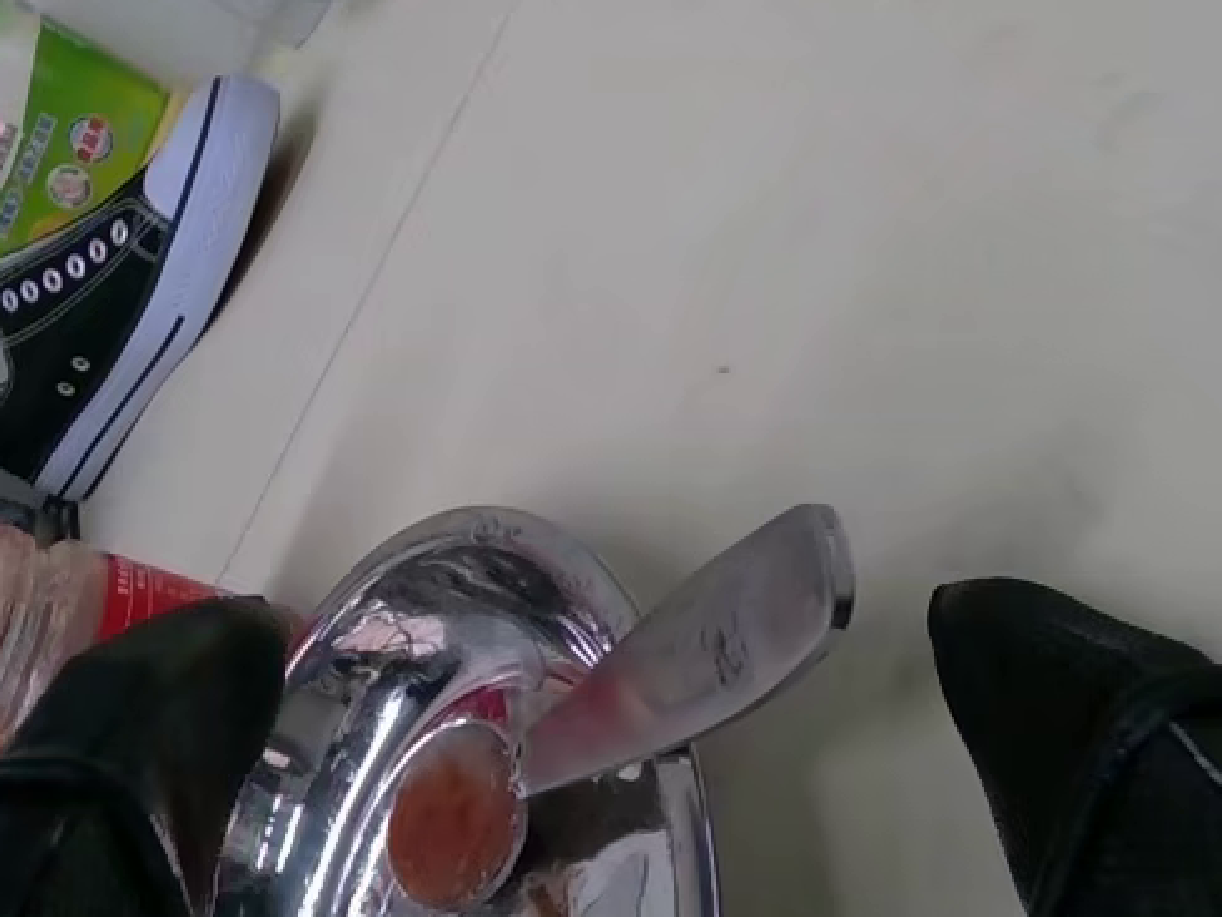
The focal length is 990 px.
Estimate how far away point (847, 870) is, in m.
0.109
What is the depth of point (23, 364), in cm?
48.9
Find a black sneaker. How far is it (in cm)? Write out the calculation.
Pixel: (98, 306)
Opposite edges: (66, 230), (204, 327)
Span in the image = √((204 - 66)² + (327 - 230)²) = 169 px
Physical span ≈ 7.7 cm
Depth = focal length · physical span / span in the image = 990 · 7.7 / 169 = 45.1 cm
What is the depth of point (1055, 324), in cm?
11.3
